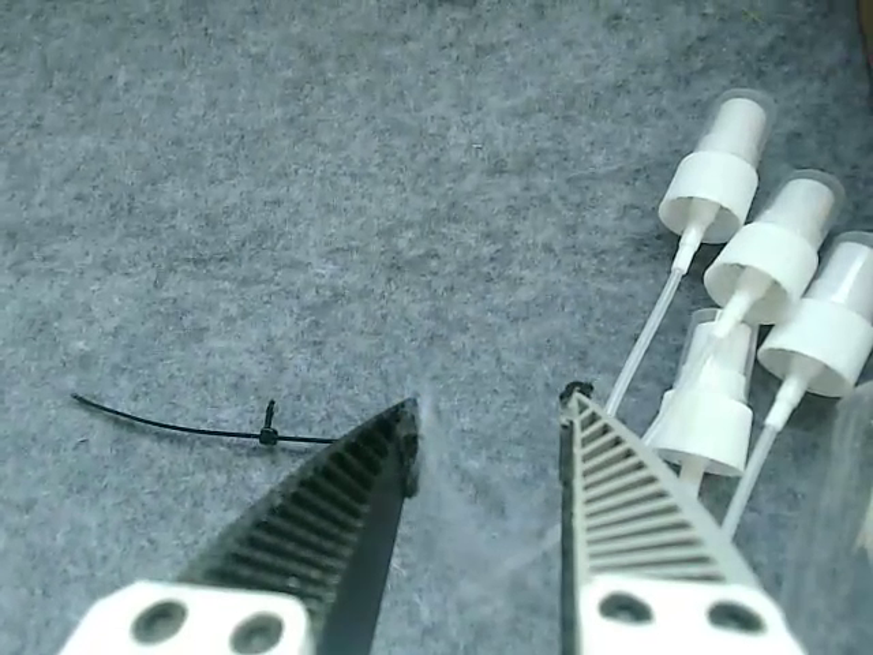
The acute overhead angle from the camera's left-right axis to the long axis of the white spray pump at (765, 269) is 48 degrees.
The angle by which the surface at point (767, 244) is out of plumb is 77 degrees.
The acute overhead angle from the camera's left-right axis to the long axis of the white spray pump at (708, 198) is 62 degrees.
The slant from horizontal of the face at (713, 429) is 11 degrees.
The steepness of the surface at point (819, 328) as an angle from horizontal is 12 degrees.
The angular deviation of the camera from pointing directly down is 18 degrees.
